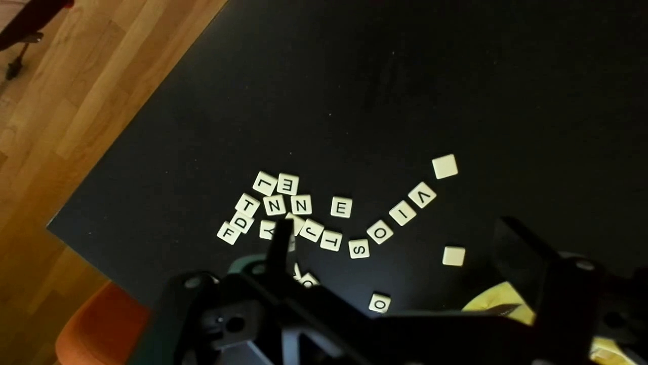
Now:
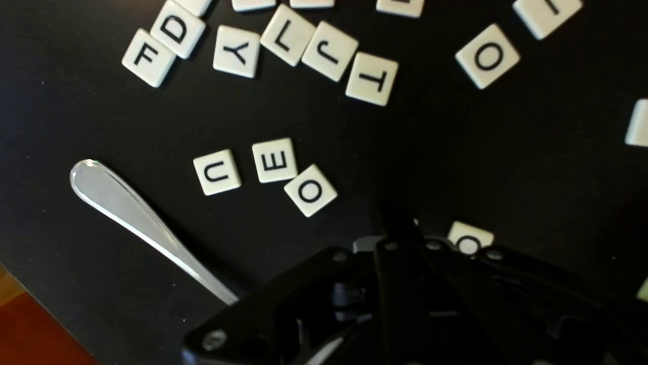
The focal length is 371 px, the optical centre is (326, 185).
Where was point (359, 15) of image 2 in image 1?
[323, 217]
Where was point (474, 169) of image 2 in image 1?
[379, 274]
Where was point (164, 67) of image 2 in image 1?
[236, 237]
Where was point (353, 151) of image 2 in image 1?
[325, 268]
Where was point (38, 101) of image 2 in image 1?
[176, 250]
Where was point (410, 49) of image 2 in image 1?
[347, 229]
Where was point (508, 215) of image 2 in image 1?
[396, 291]
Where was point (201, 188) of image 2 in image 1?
hidden
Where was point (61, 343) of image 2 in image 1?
hidden
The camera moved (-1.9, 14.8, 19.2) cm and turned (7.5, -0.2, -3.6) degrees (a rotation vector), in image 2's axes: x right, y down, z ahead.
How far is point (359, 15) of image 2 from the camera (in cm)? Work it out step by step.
In image 1: (323, 217)
Lens distortion: small
With the camera's turn undone = (323, 217) rotated by (-7.5, 0.2, 3.6) degrees = (321, 267)
Shift in y = 267 − 15 = 252 px
Pixels from centre = 267 − 185 = 82 px
Depth = (focal length × move down − pixels from centre × move ahead) ÷ shift = (371 × 14.8 − 82 × 19.2) ÷ 252 = (5490.8 − 1574.4) ÷ 252 = 3916.4 ÷ 252 = 15.5 cm
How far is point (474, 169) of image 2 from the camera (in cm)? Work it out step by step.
In image 1: (379, 274)
Lens distortion: small
With the camera's turn undone = (379, 274) rotated by (-7.5, 0.2, 3.6) degrees = (375, 331)
Shift in y = 331 − 169 = 162 px
Pixels from centre = 331 − 185 = 146 px
Depth = (focal length × move down − pixels from centre × move ahead) ÷ shift = (371 × 14.8 − 146 × 19.2) ÷ 162 = (5490.8 − 2803.2) ÷ 162 = 2687.6 ÷ 162 = 16.6 cm
